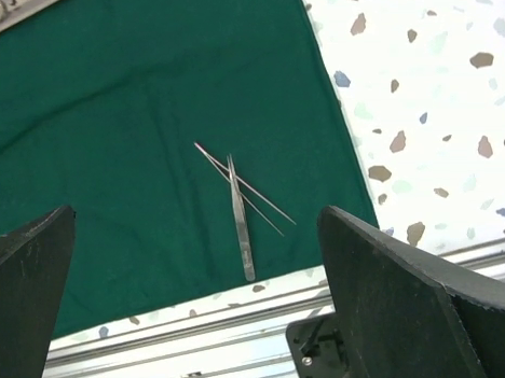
Looking down the gripper's axis, the fingertips are behind the tweezers at (237, 204) by 6.6in.
Relative to the gripper, the cloth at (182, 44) is on the left.
Along where the gripper points, the separation between its tips and the cloth is 11.9in.
Measured sideways from the fingers, the position of the tweezers at (237, 204) is 1.6in to the right.
